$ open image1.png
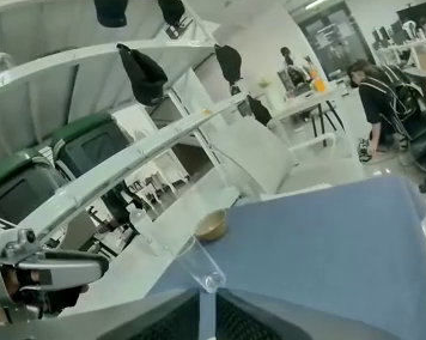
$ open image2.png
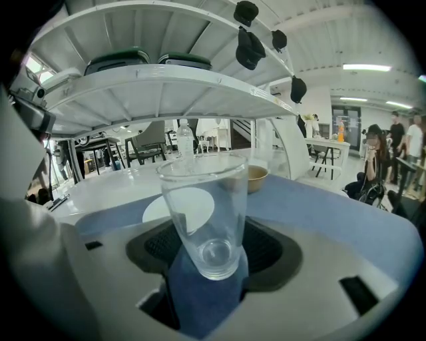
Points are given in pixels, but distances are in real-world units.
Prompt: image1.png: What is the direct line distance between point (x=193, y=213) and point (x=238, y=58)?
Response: About 41.7 inches.

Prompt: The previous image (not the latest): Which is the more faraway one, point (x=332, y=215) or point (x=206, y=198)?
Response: Point (x=206, y=198) is the more distant one.

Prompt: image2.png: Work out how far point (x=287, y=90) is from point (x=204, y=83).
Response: It comes to 197.5 inches.

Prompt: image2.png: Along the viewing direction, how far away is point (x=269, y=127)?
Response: Roughly 49.2 inches.

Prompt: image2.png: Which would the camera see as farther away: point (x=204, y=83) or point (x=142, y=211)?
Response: Point (x=204, y=83) is more distant.

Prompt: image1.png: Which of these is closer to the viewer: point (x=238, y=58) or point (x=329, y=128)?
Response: The nearer one is point (x=238, y=58).

